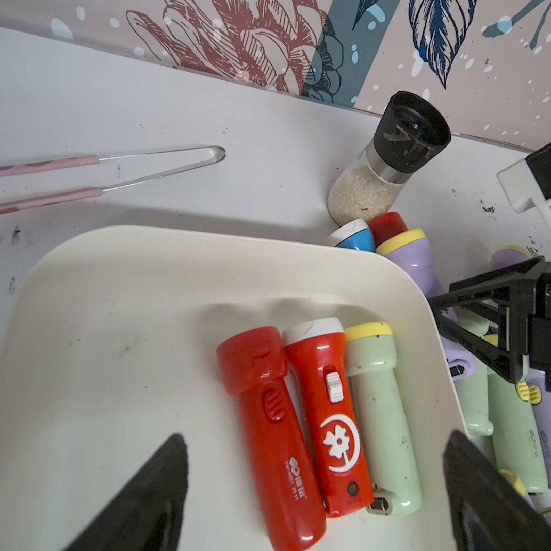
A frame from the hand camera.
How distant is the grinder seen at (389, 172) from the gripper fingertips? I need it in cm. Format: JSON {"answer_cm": 25.3}
